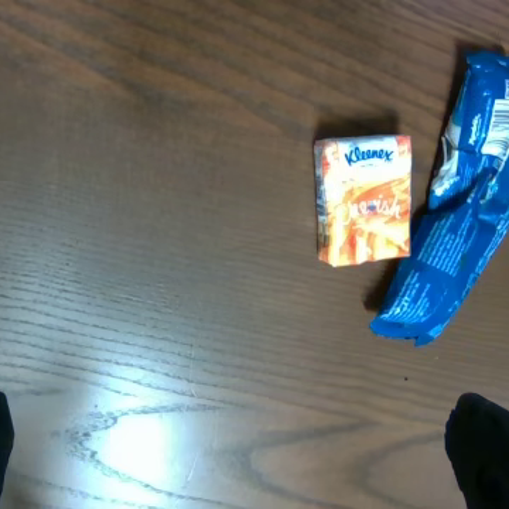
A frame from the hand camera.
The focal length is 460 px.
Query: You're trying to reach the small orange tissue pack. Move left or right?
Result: right
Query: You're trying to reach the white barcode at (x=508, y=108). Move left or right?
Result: right
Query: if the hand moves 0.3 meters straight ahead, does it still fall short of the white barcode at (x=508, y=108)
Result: no
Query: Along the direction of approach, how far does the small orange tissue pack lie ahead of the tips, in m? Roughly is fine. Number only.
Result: 0.19
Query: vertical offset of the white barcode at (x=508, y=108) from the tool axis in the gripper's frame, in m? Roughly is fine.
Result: up 0.03
